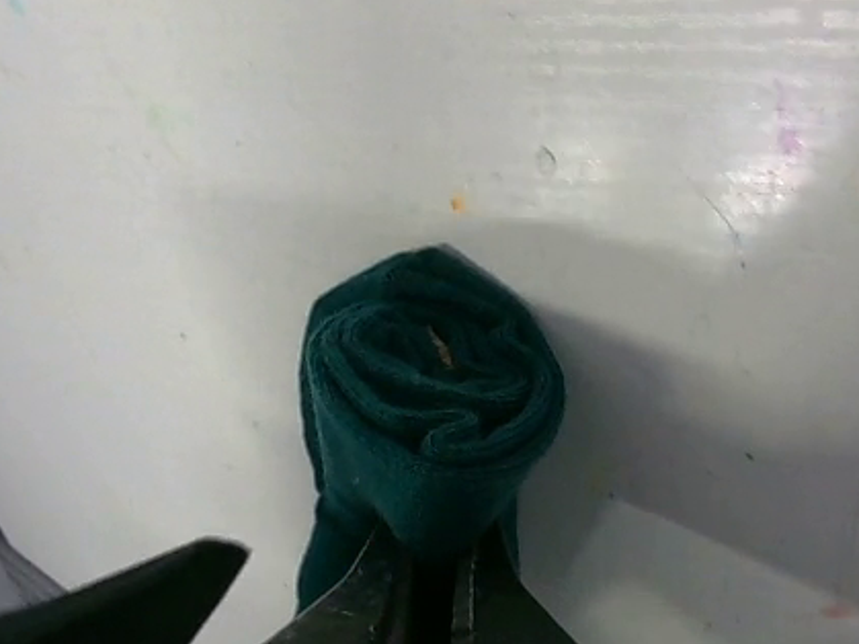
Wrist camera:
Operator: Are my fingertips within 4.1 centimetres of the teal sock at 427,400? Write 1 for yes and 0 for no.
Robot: 1
